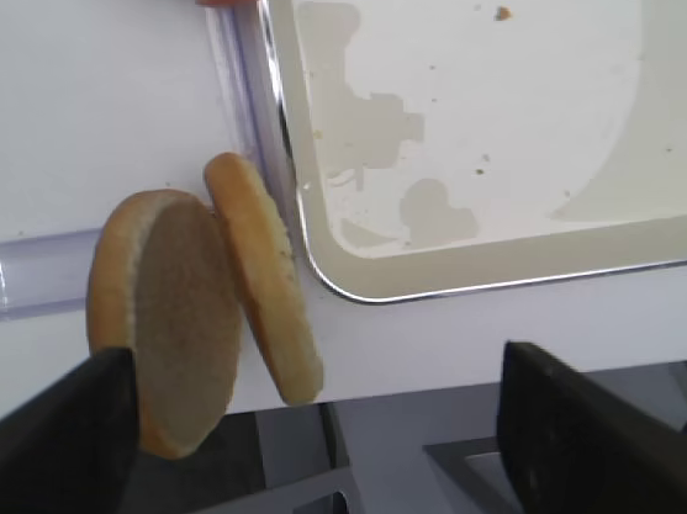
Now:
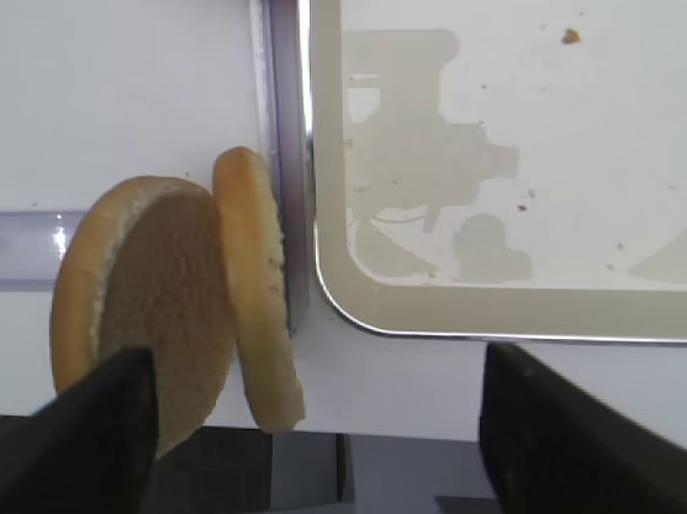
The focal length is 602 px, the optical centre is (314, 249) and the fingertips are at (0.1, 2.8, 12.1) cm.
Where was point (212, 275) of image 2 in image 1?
[210, 274]
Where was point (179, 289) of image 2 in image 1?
[187, 291]
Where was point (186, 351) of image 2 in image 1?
[203, 348]
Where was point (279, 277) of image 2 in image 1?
[291, 266]
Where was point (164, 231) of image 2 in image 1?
[168, 240]
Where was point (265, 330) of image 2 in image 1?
[290, 315]
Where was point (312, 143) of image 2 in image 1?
[288, 138]
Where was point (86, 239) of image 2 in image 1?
[107, 259]
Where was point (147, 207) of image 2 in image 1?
[154, 221]
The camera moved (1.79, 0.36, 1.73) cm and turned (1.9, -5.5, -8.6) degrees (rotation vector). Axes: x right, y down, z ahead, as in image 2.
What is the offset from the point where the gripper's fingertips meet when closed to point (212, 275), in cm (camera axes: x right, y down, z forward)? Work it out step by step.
In image 1: (210, 274)
Lens distortion: small
Without the rotation = (210, 274) rotated by (-1.9, 5.5, 8.6) degrees = (264, 282)
Disparity in x = 264 − 212 = 52 px
Pixels from centre = 264 − 314 = -50 px
Depth = (focal length × move right − pixels from centre × move ahead) / disparity = (602 × 1.79 − (-50) × 1.73) / 52 = (1077.58 − (-86.5)) / 52 = 1164.08 / 52 = 22.4 cm
Right of the camera = (x − centre x) × depth / focal length = (212 − 314) × 22.4 / 602 = -3.8 cm
Down from the camera = (y − centre y) × depth / focal length = (275 − 249) × 22.4 / 602 = 1.0 cm
Offset = (right, down, depth) − fingertips = (-3.8, 1.0, 22.4) − (0.1, 2.8, 12.1) = (-3.9, -1.8, 10.3) cm
Between the fingers? no
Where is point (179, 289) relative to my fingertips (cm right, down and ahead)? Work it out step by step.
In image 1: (187, 291)
Lens distortion: small
Without the rotation = (187, 291) rotated by (-1.9, 5.5, 8.6) degrees = (240, 295)
Disparity in x = 240 − 179 = 61 px
Pixels from centre = 240 − 314 = -74 px
Depth = (focal length × move right − pixels from centre × move ahead) / disparity = (602 × 1.79 − (-74) × 1.73) / 61 = (1077.58 − (-128.02)) / 61 = 1205.6 / 61 = 19.8 cm
Right of the camera = (x − centre x) × depth / focal length = (179 − 314) × 19.8 / 602 = -4.4 cm
Down from the camera = (y − centre y) × depth / focal length = (289 − 249) × 19.8 / 602 = 1.3 cm
Offset = (right, down, depth) − fingertips = (-4.4, 1.3, 19.8) − (0.1, 2.8, 12.1) = (-4.5, -1.5, 7.7) cm
Between the fingers? no
